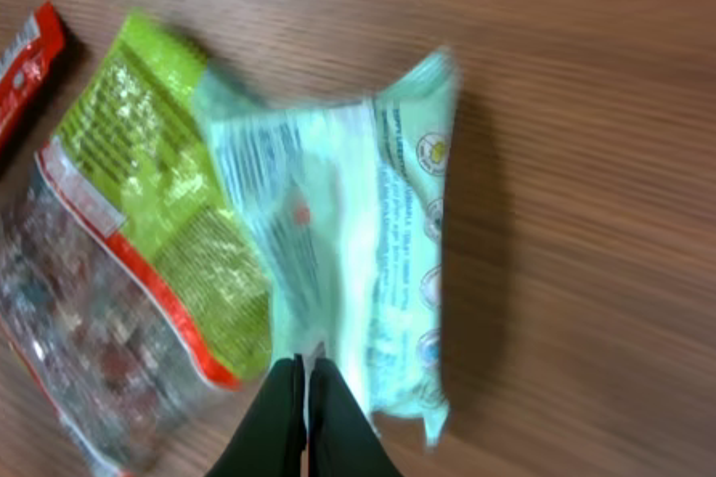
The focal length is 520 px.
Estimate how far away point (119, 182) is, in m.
0.204
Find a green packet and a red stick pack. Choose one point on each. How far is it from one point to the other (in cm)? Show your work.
Green packet: pixel (111, 267), depth ≈ 21.1 cm
Red stick pack: pixel (18, 73), depth ≈ 23.1 cm
Difference in the image plane ≈ 9.7 cm
Depth difference = 23.1 − 21.1 = 2.0 cm
Distance = √(difference in the image plane² + depth difference²) = √(9.7² + 2.0²) = 9.9 cm
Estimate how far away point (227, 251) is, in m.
0.196
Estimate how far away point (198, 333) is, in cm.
20.2
